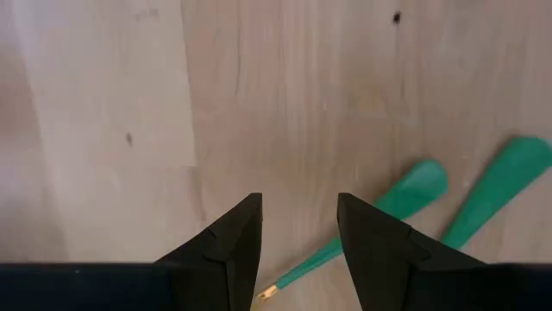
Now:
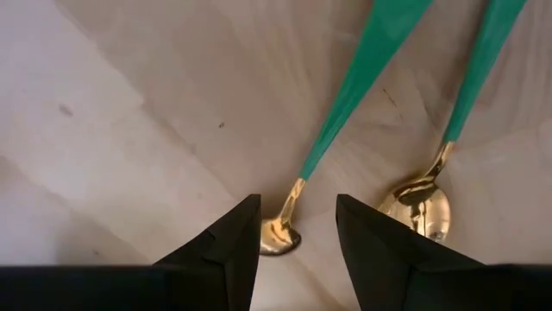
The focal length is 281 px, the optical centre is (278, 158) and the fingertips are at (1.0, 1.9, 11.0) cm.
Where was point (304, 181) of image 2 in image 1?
[277, 289]
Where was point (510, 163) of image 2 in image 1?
out of view
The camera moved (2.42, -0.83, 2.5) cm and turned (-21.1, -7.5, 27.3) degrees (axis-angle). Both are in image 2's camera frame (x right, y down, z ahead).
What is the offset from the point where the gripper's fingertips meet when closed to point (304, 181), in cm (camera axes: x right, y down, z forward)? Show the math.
Same point in image 1: (277, 289)
Lens distortion: small
Corrected for the turn = (277, 289) rotated by (21.1, 7.5, -27.3) degrees = (344, 161)
Shift in x = 344 - 304 = 40 px
Pixels from centre = 344 - 278 = 66 px
Depth = (focal length * move right - pixels from centre * move ahead) / shift = (281 * 2.42 - 66 * 2.5) / 40 = (680.02 - 165) / 40 = 515.02 / 40 = 12.9 cm
Right of the camera = (x - centre x) * depth / focal length = (304 - 278) * 12.9 / 281 = 1.2 cm
Down from the camera = (y - centre y) * depth / focal length = (181 - 158) * 12.9 / 281 = 1.1 cm
Offset = (right, down, depth) - fingertips = (1.2, 1.1, 12.9) - (1.0, 1.9, 11.0) = (0.2, -0.8, 1.9) cm
Would the fingertips close on that exact spot? no
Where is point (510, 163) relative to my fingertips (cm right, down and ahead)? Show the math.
Same point in image 1: out of view, so can't triangulate
Depth: about 11.2 cm
Right of the camera: about 9.4 cm
Down from the camera: about 0.2 cm
Offset = (right, down, depth) - fingertips = (9.4, 0.2, 11.2) - (1.0, 1.9, 11.0) = (8.4, -1.7, 0.2) cm
Would the fingertips close on that exact spot? no
